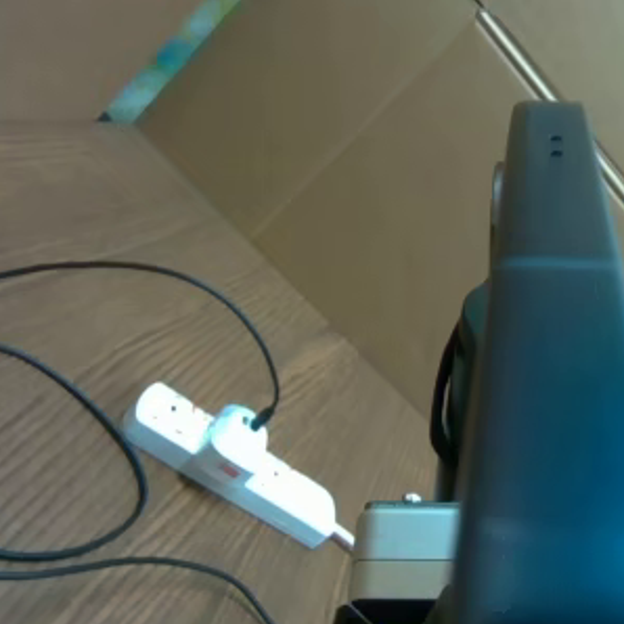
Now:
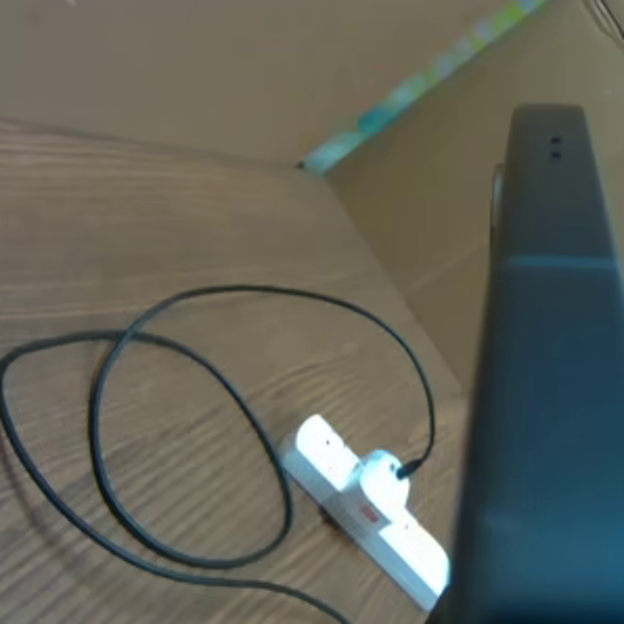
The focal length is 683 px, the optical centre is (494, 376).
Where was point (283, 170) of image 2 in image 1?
[80, 126]
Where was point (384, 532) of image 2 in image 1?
[250, 484]
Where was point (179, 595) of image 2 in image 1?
[25, 593]
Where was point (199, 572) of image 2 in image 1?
[46, 566]
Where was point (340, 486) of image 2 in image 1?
[193, 449]
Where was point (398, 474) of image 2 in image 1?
[253, 425]
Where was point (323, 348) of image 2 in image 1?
[159, 312]
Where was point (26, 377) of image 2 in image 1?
out of view
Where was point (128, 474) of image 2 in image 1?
out of view
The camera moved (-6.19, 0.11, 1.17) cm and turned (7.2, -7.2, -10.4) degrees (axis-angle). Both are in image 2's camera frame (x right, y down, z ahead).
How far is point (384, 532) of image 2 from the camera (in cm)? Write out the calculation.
Match in image 1: (250, 484)
Lens distortion: small
Corrected for the turn = (250, 484) rotated by (-7.2, 7.2, 10.4) degrees = (315, 530)
Shift in x = 315 - 384 = -69 px
Pixels from centre = 315 - 494 = -179 px
Depth = (focal length × move right - pixels from centre × move ahead) / shift = (683 × (-6.19) - (-179) × 1.17) / (-69) = (-4227.77 - (-209.43)) / (-69) = -4018.34 / (-69) = 58.2 cm
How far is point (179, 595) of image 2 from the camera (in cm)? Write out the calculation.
Match in image 1: (25, 593)
Lens distortion: too large to triangulate
Estimated depth ≈ 40.5 cm
